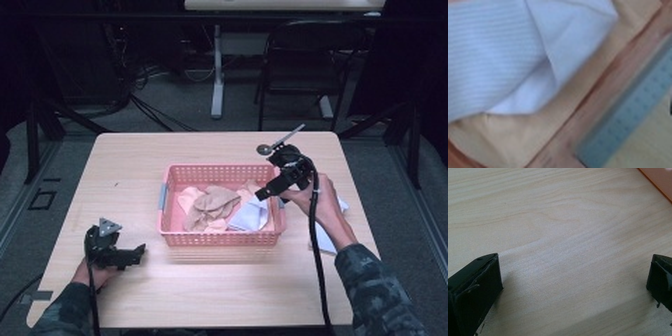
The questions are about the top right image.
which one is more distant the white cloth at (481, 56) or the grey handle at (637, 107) white cloth
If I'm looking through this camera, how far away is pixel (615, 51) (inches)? 9.7
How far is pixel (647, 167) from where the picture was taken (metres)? 0.251
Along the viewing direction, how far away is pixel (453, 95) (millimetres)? 218
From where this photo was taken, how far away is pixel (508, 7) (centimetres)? 21.5
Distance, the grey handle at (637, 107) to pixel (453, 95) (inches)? 4.3
